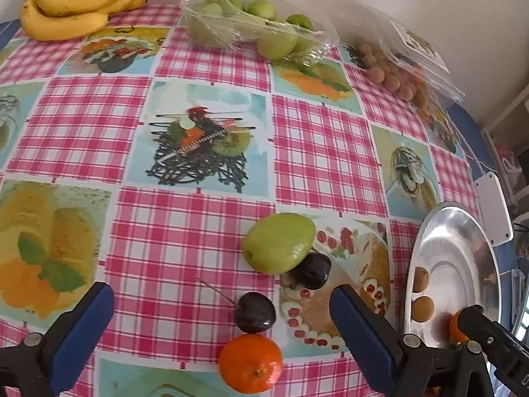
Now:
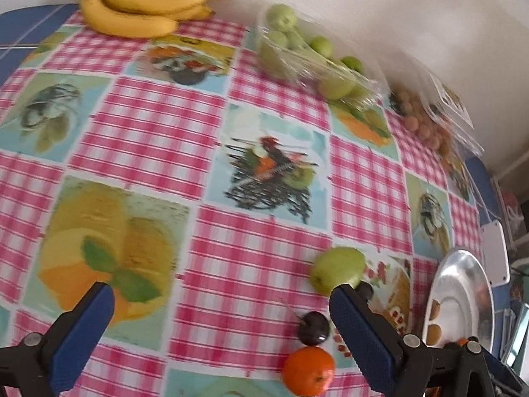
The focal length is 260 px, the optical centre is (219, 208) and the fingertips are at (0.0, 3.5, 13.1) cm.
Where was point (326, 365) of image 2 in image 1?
[270, 356]
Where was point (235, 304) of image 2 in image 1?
[161, 288]
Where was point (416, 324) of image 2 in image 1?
[401, 297]
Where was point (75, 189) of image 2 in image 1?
[12, 191]
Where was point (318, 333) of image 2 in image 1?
[259, 318]
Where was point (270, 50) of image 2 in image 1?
[195, 21]
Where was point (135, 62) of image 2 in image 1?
[68, 62]
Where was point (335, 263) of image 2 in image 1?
[269, 233]
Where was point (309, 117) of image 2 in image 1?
[246, 80]
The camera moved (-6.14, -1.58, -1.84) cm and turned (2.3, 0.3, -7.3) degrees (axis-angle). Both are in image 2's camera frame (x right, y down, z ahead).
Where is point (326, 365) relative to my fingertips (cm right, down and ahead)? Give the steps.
Match in image 1: (270, 356)
Lens distortion: too large to triangulate
Depth by eye ≈ 14.9 cm
Right of the camera ≈ 7.6 cm
Down from the camera ≈ 11.2 cm
From the fingertips = (right, down, depth) - fingertips = (7.6, 11.2, 14.9) - (0.0, 3.5, 13.1) = (7.6, 7.7, 1.8) cm
Between the fingers? no
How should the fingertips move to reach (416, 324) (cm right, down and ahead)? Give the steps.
Match in image 1: (401, 297)
Lens distortion: too large to triangulate
Depth by eye ≈ 20.8 cm
Right of the camera ≈ 22.2 cm
Down from the camera ≈ 13.0 cm
From the fingertips = (right, down, depth) - fingertips = (22.2, 13.0, 20.8) - (0.0, 3.5, 13.1) = (22.2, 9.5, 7.7) cm
Between the fingers? no
